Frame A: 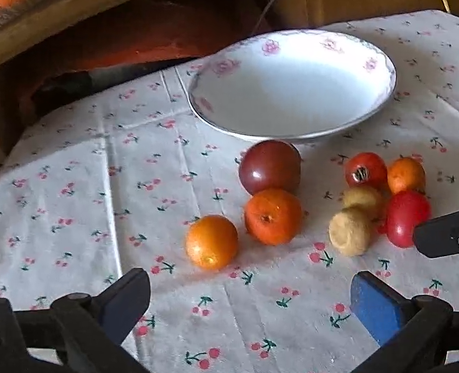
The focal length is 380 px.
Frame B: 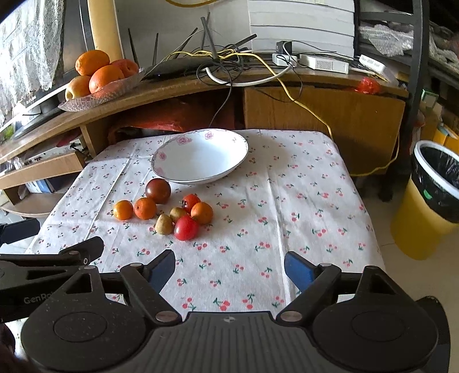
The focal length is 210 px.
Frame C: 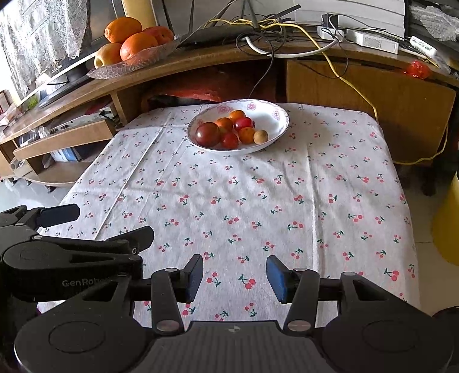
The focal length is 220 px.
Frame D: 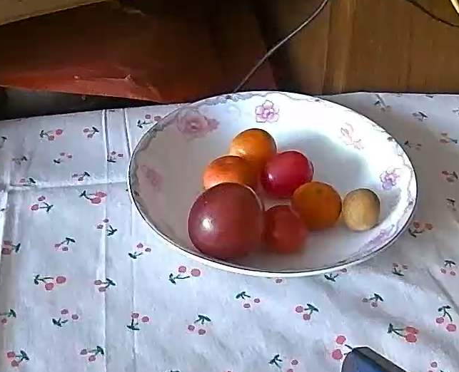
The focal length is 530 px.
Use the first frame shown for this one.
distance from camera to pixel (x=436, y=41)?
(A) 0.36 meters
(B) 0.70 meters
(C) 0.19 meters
(A)
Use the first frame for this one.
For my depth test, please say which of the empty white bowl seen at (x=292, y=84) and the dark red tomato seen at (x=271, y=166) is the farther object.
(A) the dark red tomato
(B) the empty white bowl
(B)
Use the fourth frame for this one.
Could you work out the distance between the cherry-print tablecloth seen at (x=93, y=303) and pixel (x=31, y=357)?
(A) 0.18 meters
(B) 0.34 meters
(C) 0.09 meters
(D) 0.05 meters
(D)
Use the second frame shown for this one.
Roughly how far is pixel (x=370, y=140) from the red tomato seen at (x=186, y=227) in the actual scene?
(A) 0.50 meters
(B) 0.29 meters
(A)
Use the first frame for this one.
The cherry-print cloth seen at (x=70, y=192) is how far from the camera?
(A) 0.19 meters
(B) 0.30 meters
(B)
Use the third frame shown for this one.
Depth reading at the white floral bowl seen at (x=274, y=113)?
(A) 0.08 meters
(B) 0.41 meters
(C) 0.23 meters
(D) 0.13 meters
(B)
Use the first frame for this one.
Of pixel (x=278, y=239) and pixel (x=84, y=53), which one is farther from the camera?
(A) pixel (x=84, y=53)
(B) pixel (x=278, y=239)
(A)
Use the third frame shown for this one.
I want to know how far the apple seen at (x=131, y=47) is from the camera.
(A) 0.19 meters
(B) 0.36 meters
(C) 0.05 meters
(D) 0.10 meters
(B)
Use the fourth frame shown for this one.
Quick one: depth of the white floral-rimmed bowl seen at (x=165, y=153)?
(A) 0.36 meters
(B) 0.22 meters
(A)
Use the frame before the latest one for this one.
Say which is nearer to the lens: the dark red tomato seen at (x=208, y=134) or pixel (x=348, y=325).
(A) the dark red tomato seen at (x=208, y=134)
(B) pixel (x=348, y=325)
(B)
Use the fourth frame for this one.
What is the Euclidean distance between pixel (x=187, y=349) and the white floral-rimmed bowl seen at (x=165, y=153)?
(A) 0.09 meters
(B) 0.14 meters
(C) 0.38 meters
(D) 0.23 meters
(B)
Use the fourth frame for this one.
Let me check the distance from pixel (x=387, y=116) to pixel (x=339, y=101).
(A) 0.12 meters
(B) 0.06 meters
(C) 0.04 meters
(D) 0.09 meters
(C)
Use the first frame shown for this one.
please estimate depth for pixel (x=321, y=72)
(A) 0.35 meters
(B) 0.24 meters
(A)
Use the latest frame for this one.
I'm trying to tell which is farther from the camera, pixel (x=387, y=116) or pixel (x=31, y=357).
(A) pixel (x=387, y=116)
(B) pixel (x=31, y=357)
(A)
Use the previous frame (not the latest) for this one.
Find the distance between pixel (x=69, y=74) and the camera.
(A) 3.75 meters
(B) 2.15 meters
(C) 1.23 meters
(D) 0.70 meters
(D)
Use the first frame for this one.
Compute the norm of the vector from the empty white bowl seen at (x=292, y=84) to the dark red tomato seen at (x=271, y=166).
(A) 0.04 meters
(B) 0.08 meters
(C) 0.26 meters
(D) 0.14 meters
(D)
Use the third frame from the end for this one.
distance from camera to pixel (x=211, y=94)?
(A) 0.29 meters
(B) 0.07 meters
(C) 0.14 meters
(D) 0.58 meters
(D)
